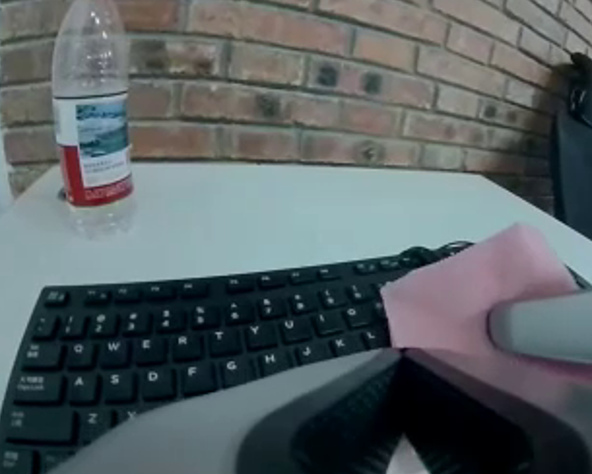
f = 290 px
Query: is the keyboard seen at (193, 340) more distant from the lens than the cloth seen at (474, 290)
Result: yes
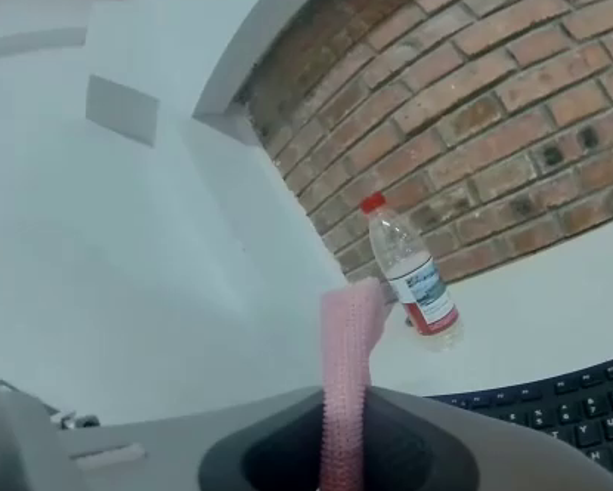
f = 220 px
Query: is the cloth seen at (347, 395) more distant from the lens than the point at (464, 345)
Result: no
